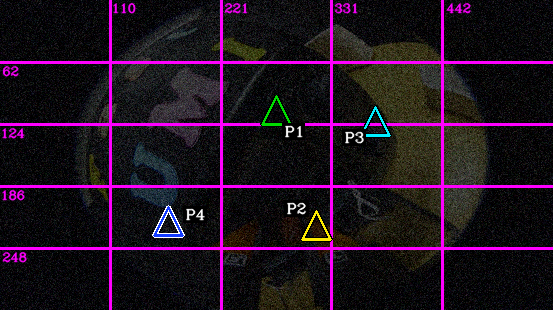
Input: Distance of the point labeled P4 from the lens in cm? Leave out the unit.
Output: 50.4
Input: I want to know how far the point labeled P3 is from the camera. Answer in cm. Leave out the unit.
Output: 9.6
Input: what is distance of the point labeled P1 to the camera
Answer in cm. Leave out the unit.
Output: 7.1
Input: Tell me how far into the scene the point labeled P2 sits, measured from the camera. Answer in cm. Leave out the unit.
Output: 11.4
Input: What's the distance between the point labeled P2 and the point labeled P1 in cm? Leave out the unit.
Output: 11.4
